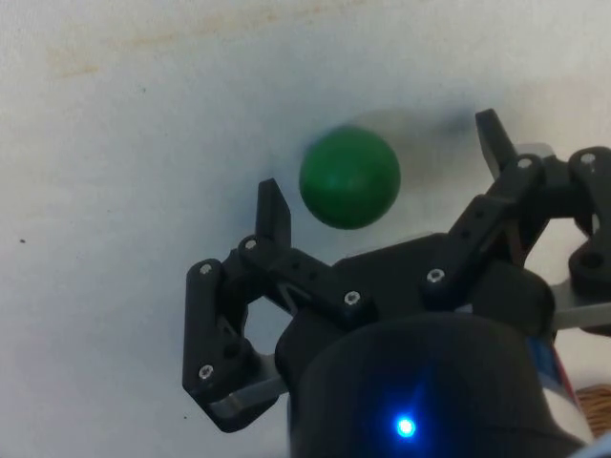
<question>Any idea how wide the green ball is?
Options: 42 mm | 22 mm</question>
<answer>42 mm</answer>
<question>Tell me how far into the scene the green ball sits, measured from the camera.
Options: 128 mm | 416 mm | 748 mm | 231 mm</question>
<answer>231 mm</answer>
